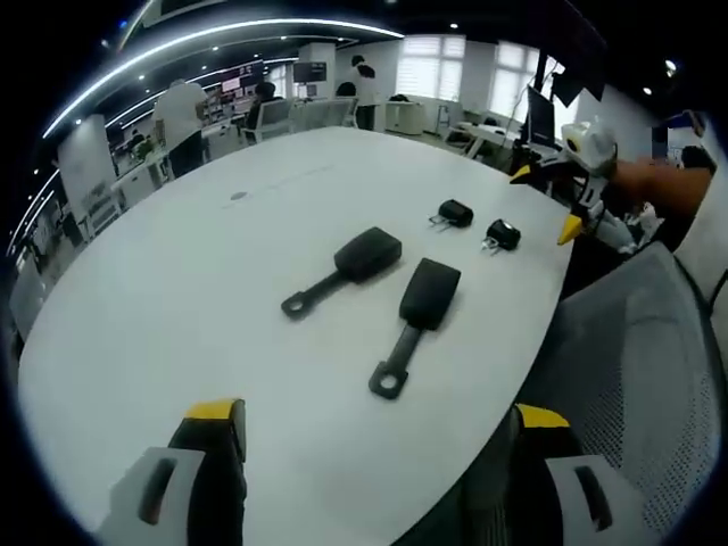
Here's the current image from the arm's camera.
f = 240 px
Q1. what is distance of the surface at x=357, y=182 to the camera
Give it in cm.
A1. Its depth is about 45 cm.

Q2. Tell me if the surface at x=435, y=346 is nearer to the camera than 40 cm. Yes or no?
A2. yes

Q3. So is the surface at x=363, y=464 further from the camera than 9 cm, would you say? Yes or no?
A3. yes

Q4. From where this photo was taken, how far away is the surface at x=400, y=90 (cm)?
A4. Somewhere near 369 cm.

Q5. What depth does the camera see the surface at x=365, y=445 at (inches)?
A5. 6 in, roughly.

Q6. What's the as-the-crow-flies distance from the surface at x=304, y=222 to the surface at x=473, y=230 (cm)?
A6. It's about 27 cm.

